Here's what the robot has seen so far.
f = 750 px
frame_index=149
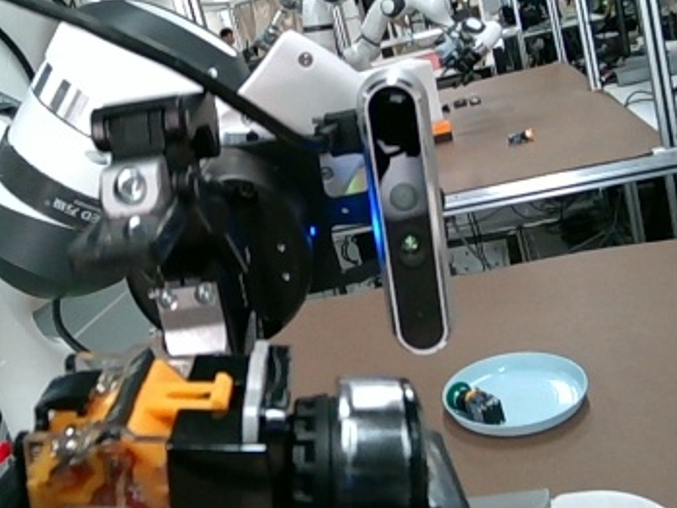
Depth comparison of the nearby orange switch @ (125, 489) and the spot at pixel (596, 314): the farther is the spot at pixel (596, 314).
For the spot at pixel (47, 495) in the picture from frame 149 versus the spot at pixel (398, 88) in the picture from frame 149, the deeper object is the spot at pixel (398, 88) in the picture from frame 149.
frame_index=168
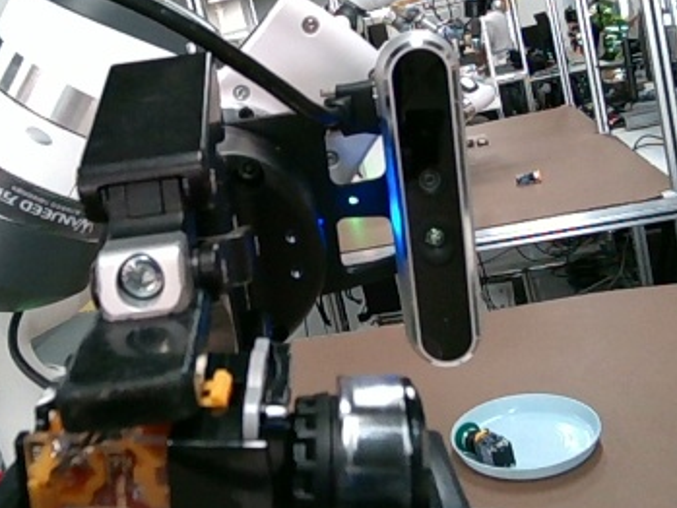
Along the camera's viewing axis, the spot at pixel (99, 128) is 149 mm out.
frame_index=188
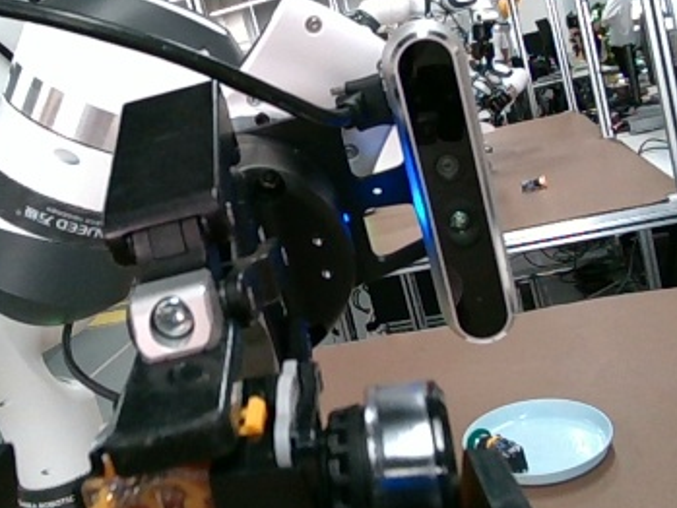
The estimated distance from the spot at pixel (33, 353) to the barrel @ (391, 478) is 733 mm.
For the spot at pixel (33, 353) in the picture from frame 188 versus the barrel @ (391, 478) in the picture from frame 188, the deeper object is the spot at pixel (33, 353) in the picture from frame 188.
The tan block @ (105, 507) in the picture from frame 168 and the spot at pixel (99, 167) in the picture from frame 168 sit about 60 mm from each other.
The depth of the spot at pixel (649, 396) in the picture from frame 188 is 1052 mm.
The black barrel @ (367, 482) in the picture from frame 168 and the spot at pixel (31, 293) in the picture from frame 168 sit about 267 mm from each other.
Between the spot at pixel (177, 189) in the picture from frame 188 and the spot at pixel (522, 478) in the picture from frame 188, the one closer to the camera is the spot at pixel (177, 189) in the picture from frame 188.
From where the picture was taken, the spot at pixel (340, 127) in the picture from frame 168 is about 206 mm away.
